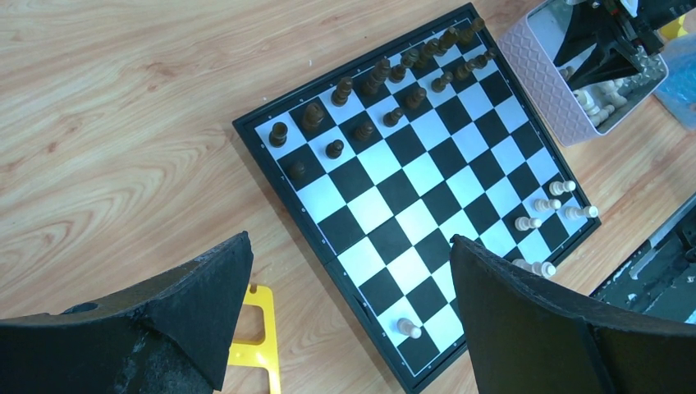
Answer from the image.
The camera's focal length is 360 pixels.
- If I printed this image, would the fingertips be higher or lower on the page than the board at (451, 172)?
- Lower.
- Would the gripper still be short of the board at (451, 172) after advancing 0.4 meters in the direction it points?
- No.
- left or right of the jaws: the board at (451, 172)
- Right.
